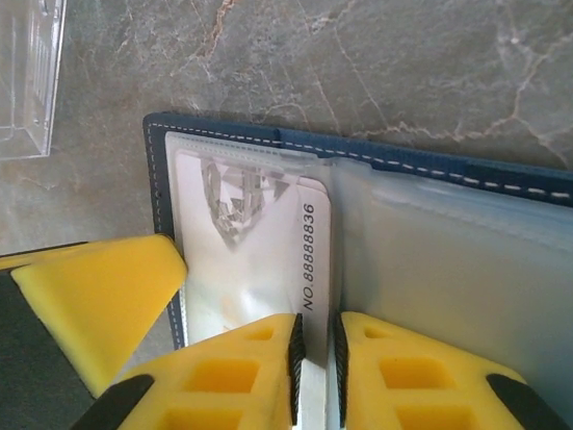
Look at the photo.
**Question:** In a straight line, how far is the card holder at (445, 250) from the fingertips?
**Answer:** About 0.039 meters straight-line.

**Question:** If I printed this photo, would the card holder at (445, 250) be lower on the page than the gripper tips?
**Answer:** No.

